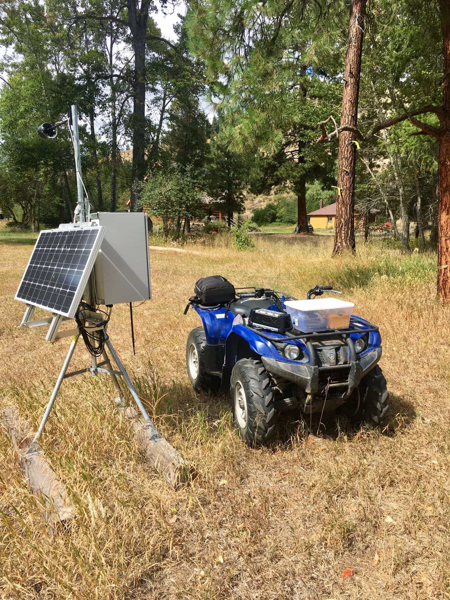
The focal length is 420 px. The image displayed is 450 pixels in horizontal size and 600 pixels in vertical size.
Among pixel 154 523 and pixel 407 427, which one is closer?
pixel 154 523

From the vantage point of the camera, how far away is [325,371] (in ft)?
10.3

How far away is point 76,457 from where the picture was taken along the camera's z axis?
10.3 feet

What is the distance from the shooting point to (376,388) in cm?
348

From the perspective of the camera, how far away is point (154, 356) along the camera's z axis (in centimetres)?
586

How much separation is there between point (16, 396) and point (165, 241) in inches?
759

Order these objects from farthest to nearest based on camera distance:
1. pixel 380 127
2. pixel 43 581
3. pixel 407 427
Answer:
1. pixel 380 127
2. pixel 407 427
3. pixel 43 581

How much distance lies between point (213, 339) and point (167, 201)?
1986 cm

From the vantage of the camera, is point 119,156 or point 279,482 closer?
point 279,482

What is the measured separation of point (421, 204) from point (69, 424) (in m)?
19.7

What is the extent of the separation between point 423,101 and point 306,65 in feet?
23.1

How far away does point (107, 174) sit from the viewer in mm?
35000

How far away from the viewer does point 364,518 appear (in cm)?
271

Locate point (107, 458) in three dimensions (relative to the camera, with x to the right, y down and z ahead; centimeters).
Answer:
(-91, 123, 329)

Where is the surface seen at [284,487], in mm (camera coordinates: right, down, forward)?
(432, 1352, 3061)

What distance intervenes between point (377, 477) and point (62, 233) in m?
3.04

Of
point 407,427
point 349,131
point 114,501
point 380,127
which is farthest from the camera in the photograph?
point 349,131

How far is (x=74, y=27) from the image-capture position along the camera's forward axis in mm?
28875

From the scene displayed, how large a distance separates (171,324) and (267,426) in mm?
4408

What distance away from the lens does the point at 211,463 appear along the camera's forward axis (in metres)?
3.18

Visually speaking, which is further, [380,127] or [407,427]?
[380,127]

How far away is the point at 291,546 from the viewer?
252 cm

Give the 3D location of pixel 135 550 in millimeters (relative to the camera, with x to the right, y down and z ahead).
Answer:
(-513, 1442, 2438)
